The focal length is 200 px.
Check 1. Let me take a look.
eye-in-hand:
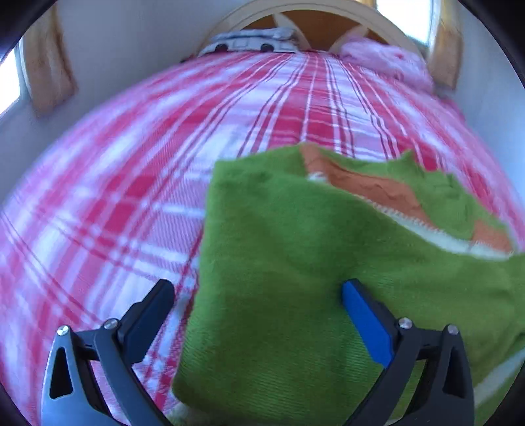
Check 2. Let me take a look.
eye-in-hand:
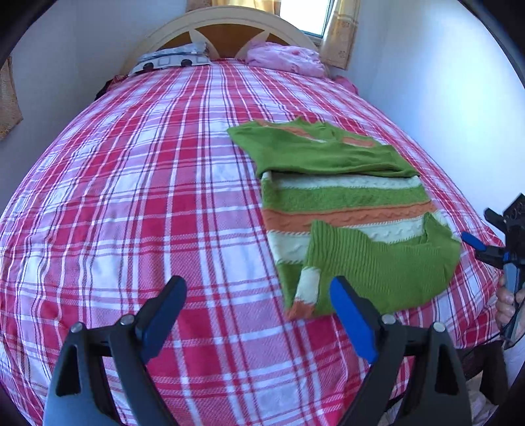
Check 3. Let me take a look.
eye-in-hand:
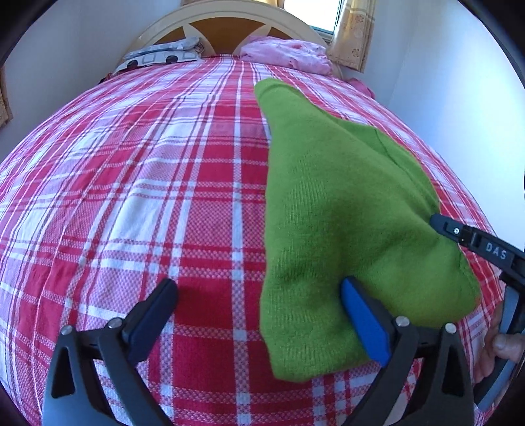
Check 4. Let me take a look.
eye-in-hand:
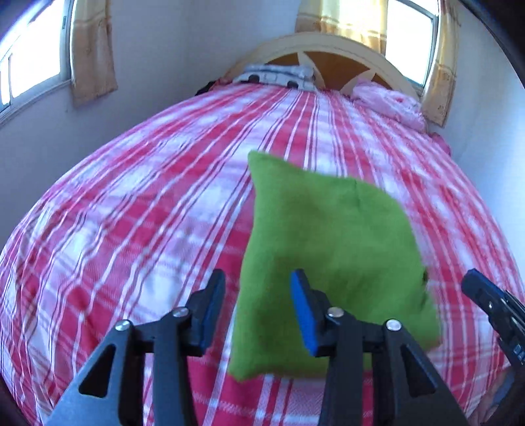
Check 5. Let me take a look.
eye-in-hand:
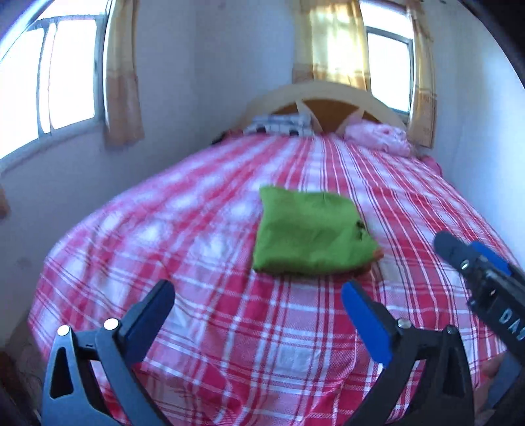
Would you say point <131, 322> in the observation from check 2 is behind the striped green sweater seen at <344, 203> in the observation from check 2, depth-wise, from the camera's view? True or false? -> false
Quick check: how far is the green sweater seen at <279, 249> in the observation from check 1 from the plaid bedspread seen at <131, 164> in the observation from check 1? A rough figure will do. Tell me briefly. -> Somewhere around 19cm.
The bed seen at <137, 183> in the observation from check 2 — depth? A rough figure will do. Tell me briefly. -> About 27cm from the camera.
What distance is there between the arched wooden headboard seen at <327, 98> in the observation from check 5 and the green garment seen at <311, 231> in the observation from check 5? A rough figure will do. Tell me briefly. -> I get 175cm.
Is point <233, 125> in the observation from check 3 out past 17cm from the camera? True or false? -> true
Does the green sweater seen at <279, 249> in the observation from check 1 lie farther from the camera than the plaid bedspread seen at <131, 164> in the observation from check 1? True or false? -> false
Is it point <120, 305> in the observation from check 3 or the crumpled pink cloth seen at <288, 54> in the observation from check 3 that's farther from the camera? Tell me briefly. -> That's the crumpled pink cloth seen at <288, 54> in the observation from check 3.
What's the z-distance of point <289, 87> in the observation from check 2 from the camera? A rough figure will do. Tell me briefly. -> I'd say 69cm.
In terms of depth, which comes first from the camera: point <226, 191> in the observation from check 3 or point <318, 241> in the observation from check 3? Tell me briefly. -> It's point <318, 241> in the observation from check 3.
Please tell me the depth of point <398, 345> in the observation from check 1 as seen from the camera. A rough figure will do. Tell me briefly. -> 5cm from the camera.
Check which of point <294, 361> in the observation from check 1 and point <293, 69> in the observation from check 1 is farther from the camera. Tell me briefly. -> Point <293, 69> in the observation from check 1 is the farther one.
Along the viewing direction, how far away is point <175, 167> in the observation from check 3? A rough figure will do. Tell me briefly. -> Maybe 19cm.
